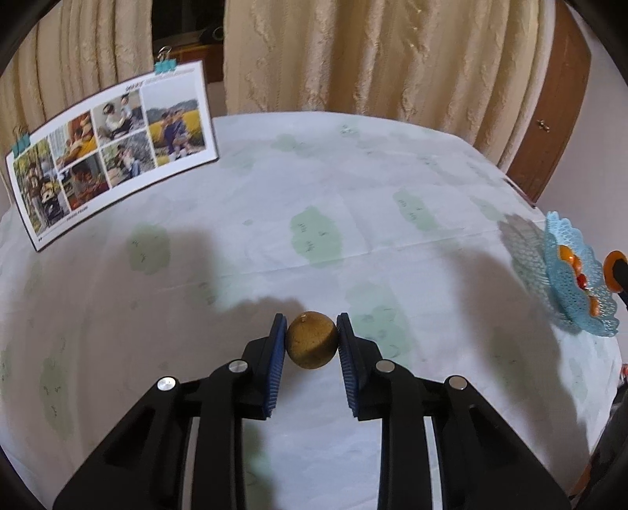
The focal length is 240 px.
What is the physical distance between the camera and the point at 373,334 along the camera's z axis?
0.156 metres

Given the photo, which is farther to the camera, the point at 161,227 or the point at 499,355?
the point at 161,227

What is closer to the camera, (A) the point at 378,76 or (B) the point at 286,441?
(B) the point at 286,441

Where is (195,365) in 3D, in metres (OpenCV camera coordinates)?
(-0.073, 0.067, 0.129)

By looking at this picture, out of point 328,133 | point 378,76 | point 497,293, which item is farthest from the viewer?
point 378,76

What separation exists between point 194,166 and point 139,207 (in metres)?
0.091

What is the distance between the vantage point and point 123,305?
5.67 inches

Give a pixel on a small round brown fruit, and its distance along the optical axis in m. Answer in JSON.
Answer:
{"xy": [312, 339], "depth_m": 0.106}

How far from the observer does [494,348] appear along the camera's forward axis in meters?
0.149

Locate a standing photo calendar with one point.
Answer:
(114, 145)

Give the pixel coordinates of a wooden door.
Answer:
(550, 118)

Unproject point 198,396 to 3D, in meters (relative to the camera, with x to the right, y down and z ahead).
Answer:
(-0.038, 0.046, 0.064)

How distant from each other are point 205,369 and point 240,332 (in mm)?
35

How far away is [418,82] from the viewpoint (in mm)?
494

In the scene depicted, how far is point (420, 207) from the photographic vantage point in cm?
25.7

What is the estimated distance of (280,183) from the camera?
0.256 metres

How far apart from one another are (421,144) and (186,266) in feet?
1.457

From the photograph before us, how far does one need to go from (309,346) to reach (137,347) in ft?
0.407

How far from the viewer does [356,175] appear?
28.3cm

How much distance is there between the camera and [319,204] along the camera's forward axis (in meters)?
0.239

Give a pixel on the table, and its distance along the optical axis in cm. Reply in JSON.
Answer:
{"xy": [314, 177], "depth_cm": 27.0}
